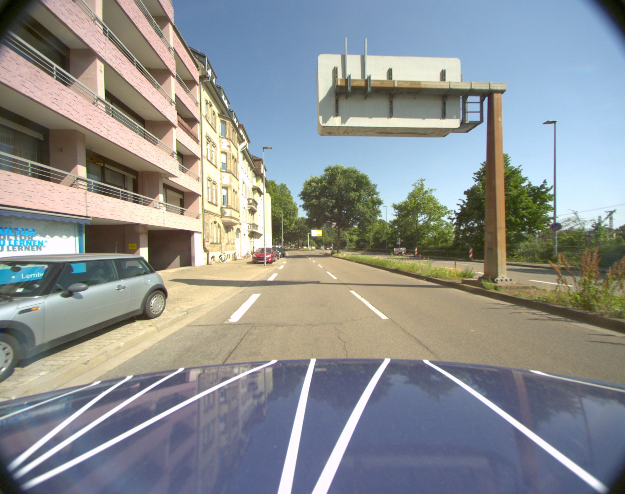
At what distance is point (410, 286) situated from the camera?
26.6 feet

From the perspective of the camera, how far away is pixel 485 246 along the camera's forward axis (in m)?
6.93

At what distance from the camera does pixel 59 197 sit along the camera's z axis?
7071mm

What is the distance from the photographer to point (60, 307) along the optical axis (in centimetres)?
309

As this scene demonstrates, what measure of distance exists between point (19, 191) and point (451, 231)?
41.9m

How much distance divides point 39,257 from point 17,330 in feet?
21.2

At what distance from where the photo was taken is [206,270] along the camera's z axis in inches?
591

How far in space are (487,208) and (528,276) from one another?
264 inches

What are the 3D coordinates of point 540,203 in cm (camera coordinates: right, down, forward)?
(2214, -443, 2144)

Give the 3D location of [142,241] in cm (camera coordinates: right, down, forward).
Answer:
(-940, -46, 1205)

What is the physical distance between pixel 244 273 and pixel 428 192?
3580cm

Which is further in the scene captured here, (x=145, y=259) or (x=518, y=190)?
(x=518, y=190)

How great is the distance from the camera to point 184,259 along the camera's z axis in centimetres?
1642

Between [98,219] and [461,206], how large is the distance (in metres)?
28.0

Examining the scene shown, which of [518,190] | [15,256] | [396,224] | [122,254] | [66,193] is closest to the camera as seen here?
[15,256]

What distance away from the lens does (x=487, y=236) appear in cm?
693

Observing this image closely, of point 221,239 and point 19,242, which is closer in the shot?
point 19,242

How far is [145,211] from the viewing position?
1086 cm

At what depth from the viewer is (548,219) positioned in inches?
731

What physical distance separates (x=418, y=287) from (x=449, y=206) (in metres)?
35.5

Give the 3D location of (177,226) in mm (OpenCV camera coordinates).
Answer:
(-8387, -1421, 13496)

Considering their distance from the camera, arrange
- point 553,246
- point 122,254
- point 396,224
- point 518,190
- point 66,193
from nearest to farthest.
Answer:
point 66,193, point 122,254, point 553,246, point 518,190, point 396,224

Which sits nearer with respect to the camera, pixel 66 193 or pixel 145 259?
pixel 66 193
